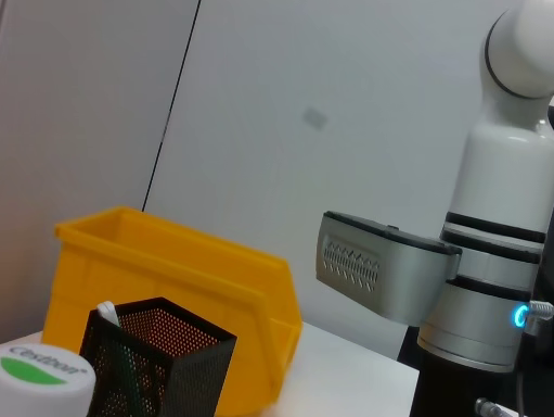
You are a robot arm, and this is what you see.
the bottle cap seen at (35, 371)-the spot at (415, 108) closer to camera: the bottle cap seen at (35, 371)
measured distance the spot at (171, 167) to the bottle cap seen at (35, 371): 73.9 cm
the spot at (162, 147) distance from the spot at (500, 192): 57.8 cm
depth reading for the spot at (419, 72): 83.4 cm
the spot at (171, 167) depth from viewpoint: 91.6 cm
camera proximity the spot at (500, 192) vs the spot at (183, 207): the spot at (500, 192)
